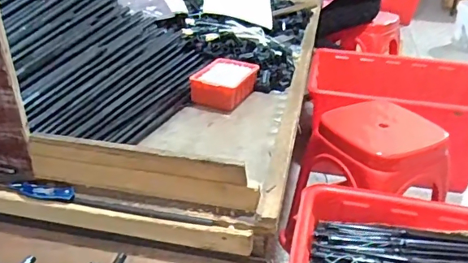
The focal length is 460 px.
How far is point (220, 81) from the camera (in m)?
0.925
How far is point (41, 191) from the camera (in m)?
0.631
